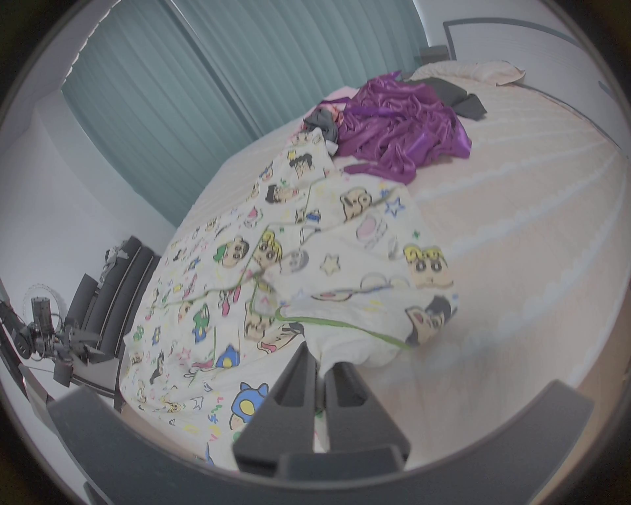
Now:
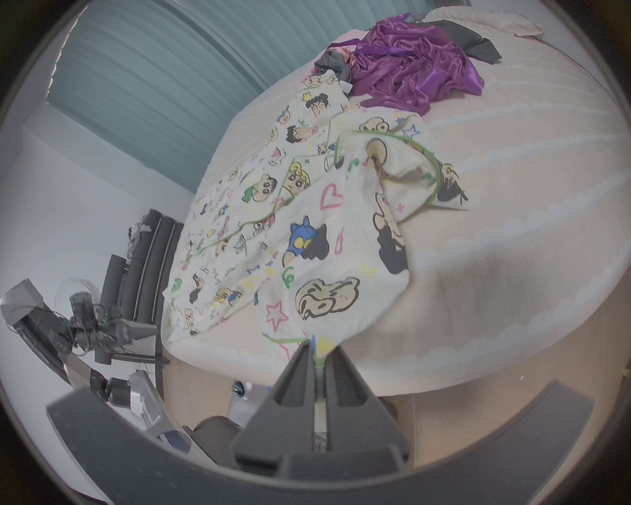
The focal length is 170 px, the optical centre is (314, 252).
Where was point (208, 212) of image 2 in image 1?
[180, 261]
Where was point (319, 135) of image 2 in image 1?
[299, 198]
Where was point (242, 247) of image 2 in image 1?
[203, 318]
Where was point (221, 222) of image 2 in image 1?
[189, 278]
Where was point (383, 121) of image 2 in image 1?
[366, 193]
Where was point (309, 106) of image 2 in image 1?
[292, 164]
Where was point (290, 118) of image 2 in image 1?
[272, 176]
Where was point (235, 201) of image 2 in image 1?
[206, 257]
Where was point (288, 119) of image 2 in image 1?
[270, 177]
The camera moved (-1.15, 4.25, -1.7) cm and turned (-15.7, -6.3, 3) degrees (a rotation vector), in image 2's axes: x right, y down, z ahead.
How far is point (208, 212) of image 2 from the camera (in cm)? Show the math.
Match in image 1: (180, 261)
Lens distortion: too large to triangulate
Estimated depth ≈ 41.4 cm
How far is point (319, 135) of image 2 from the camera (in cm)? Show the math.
Match in image 1: (299, 198)
Lens distortion: too large to triangulate
Estimated depth ≈ 24.8 cm
